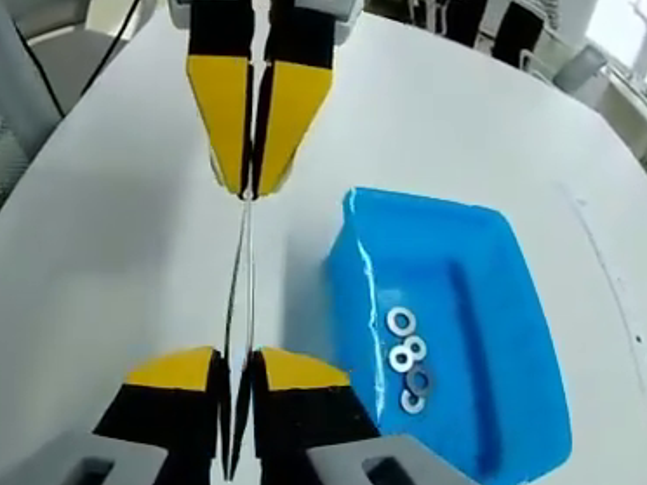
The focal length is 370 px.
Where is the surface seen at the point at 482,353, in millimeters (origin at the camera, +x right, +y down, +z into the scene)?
(106, 74, 219)

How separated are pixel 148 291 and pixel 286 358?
0.114m

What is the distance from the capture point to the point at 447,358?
213 millimetres

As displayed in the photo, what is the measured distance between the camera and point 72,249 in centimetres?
17.7

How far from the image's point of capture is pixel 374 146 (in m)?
0.330

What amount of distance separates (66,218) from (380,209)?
19.1 cm

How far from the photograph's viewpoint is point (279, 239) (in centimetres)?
23.2

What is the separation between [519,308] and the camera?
0.669ft

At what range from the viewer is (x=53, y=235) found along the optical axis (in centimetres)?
17.7

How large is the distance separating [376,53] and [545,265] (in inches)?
14.95

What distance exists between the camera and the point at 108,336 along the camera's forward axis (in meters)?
0.159

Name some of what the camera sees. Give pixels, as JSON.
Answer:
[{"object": "tweezers", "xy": [251, 284]}]

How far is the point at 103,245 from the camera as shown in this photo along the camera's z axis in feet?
0.613

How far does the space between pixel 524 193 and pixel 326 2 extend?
0.344 m

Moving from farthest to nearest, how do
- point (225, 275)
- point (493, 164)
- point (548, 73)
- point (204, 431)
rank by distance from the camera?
point (548, 73) → point (493, 164) → point (225, 275) → point (204, 431)

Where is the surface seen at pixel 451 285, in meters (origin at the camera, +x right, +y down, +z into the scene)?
(0.091, 0.032, 0.250)

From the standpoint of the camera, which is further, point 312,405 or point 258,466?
point 258,466
